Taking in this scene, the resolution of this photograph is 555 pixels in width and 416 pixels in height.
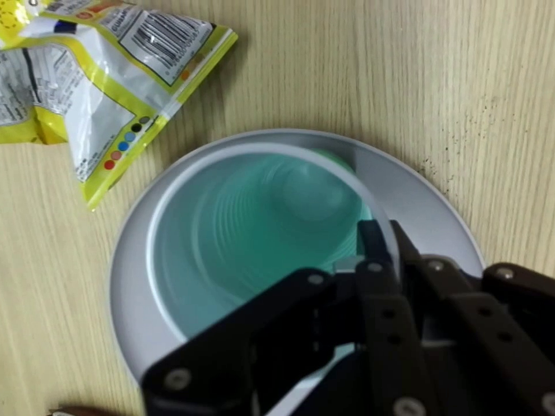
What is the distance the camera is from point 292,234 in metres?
0.26

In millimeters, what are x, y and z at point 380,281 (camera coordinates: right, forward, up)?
(30, 121, -21)

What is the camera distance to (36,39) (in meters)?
0.23

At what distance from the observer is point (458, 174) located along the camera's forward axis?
0.847 ft

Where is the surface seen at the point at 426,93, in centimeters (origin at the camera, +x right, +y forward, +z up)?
(8.9, 25.0, 6.9)

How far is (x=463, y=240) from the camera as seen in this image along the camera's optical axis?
0.869ft

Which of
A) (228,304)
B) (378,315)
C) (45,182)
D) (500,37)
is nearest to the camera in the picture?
(378,315)

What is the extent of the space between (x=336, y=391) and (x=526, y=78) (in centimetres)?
23.1

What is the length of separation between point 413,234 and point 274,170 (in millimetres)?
102

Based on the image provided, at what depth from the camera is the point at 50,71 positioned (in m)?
0.24

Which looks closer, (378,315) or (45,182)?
(378,315)

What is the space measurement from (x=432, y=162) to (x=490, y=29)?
0.08 m

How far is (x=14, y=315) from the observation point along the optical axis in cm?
34.4

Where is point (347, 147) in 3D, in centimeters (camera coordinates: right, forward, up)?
(4.4, 26.0, 3.7)

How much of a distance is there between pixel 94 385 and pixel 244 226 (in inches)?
8.73

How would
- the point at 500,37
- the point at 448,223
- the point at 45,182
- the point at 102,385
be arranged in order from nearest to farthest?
1. the point at 500,37
2. the point at 448,223
3. the point at 45,182
4. the point at 102,385

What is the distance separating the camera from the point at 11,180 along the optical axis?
314 millimetres

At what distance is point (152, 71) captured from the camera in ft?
0.78

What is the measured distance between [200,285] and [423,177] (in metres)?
0.14

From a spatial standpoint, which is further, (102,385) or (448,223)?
(102,385)

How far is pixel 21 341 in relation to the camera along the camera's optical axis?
350 mm

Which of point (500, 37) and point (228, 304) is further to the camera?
point (500, 37)

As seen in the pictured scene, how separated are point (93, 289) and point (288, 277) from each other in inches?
9.86
